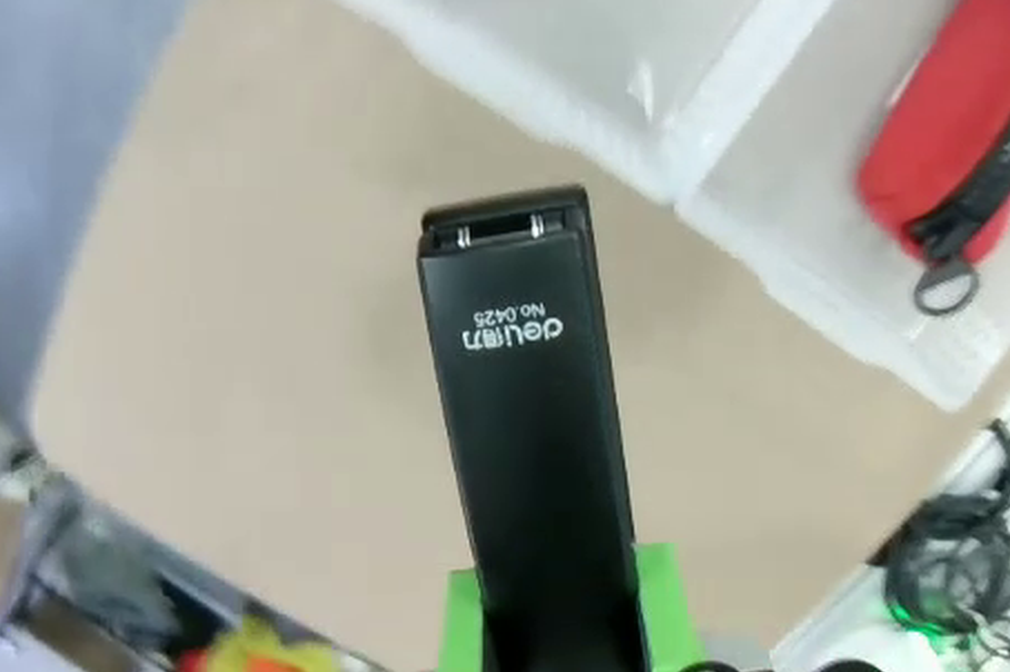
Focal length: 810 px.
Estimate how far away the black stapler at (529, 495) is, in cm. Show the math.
Real size ~ 2.7 cm
Endpoints: (462, 506), (625, 481)
Size in pixels = sqrt((625 - 462)**2 + (506 - 481)**2) = 165 px
Distance = focal length * real size / size in pixels = 810 * 2.7 / 165 = 13.3 cm
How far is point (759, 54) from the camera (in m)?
0.373
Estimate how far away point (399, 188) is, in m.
0.469
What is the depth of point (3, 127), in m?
1.273
